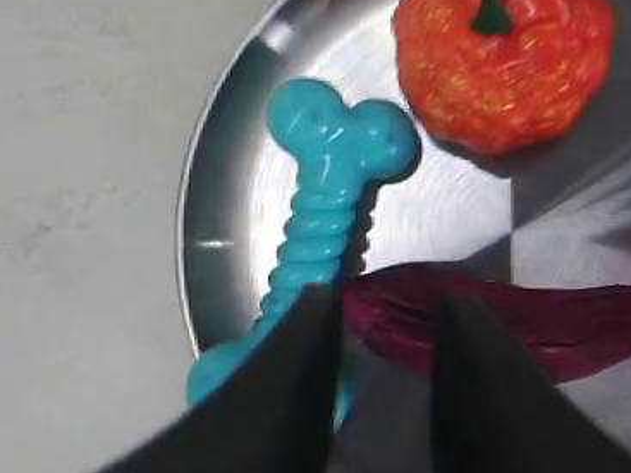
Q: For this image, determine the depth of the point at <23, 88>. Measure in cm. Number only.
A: 37.2
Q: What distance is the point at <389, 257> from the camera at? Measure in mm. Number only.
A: 345
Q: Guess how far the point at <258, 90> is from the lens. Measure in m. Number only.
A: 0.345
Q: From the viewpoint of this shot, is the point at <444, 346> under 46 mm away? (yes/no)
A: No.
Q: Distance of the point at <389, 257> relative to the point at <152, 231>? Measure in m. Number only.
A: 0.100
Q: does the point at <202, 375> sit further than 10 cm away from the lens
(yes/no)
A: Yes.
